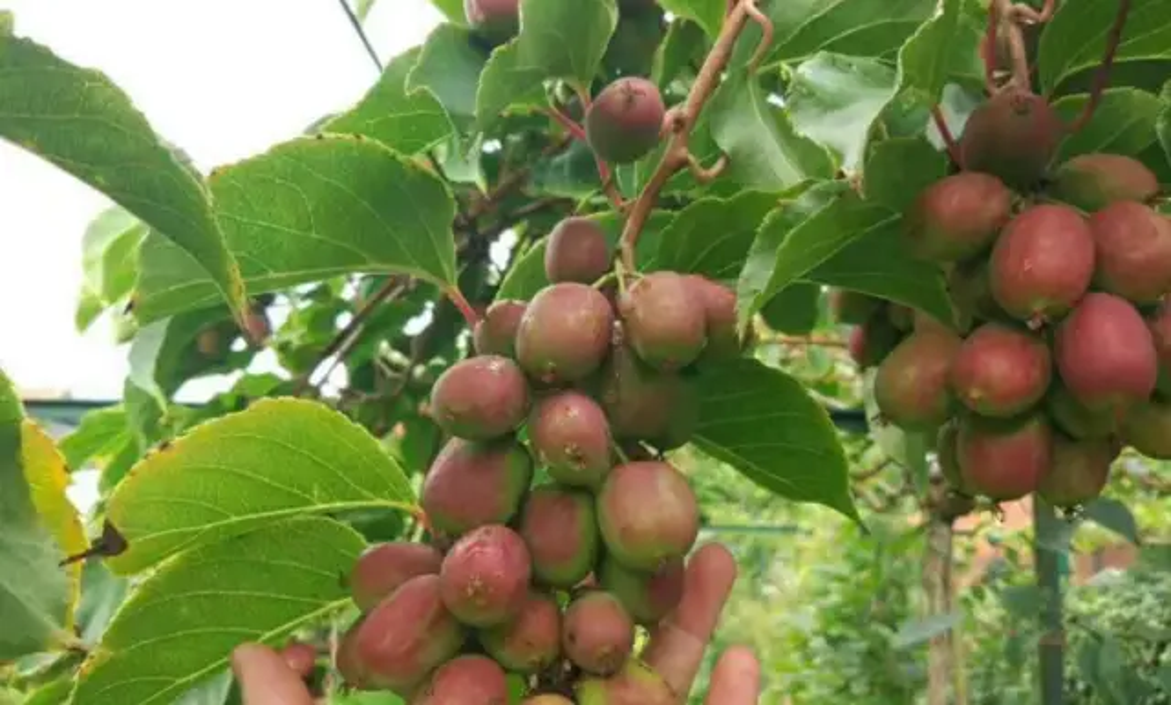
the green leaf near (313, 224) range from camera (inches): 22
the cluster of hardy kiwi berry near (1031, 315) observed depth (inches): 18
camera depth of the reddish-pink fruit near (1042, 262) (inches): 18
distance from the reddish-pink fruit near (1042, 262) to the green leaf near (313, 224) (inches): 8
